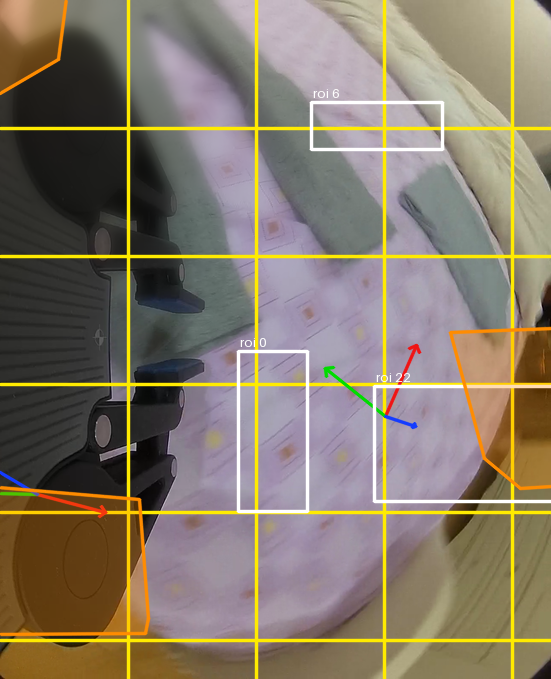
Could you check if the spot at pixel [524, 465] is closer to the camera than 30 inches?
Nope
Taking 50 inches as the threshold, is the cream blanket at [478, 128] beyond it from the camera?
Nope
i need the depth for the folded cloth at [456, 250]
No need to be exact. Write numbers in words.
Seventeen inches
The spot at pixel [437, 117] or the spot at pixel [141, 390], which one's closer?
The spot at pixel [141, 390]
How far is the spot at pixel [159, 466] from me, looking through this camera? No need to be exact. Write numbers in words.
Three inches
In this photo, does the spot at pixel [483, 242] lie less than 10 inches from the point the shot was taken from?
Nope
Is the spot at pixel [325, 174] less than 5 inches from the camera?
Nope
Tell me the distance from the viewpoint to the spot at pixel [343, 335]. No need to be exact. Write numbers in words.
Eleven inches
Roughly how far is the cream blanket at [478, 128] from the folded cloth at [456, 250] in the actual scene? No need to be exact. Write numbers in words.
Twenty-five inches
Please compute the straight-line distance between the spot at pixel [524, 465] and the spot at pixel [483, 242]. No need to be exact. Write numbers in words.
Sixty-five inches
